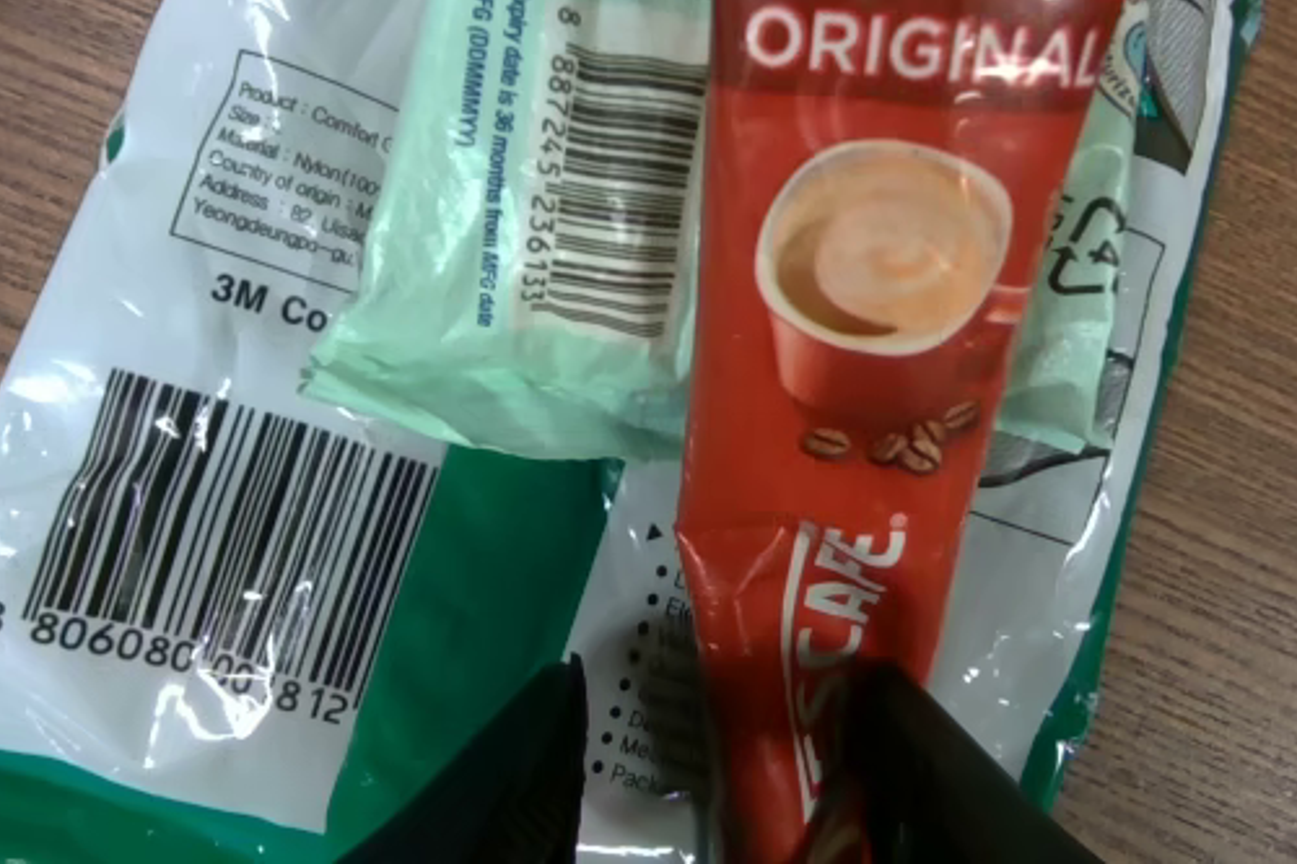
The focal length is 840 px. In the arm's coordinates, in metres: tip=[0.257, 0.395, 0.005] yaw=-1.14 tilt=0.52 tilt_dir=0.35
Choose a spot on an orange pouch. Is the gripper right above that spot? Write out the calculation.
Orange pouch: pixel (914, 42)
Going straight down, the gripper lands at: (721, 704)
Gap right in the image ≈ 0.012 m
Gap up in the image ≈ 0.056 m
Image right, in the arm's axes = (cos(yaw), sin(yaw)) = (cos(-1.14), sin(-1.14)) = (0.418, -0.909)
Image up, in the arm's axes = (-sin(yaw), cos(yaw)) = (0.909, 0.418)
Move = gap right × image right + gap up × image up = 0.012 × (0.418, -0.909) + 0.056 × (0.909, 0.418) = (0.056, 0.012) m
Target = tip + move = (0.257, 0.395) + (0.056, 0.012) = (0.313, 0.407) m
Length of the move = √(0.056² + 0.012²) = 0.057 m
Lined up (within 0.02 m)? 0.057 ≥ 0.02, so no
